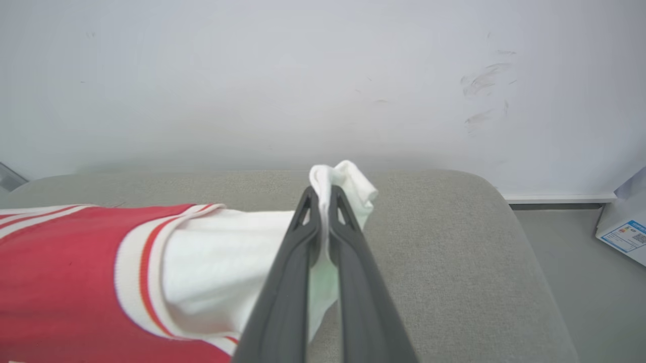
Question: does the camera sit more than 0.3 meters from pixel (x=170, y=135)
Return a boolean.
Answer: true

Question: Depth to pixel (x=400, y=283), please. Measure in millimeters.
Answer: Estimated at 327 millimeters.

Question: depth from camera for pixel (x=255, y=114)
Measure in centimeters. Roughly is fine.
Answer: The camera is 54 centimeters from pixel (x=255, y=114).

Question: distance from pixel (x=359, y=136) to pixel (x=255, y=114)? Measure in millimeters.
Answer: My estimate is 238 millimeters.

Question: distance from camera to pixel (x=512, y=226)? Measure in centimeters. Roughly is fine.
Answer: It's 38 centimeters away.

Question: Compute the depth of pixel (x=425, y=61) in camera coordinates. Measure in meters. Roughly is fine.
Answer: 0.43 meters from the camera.

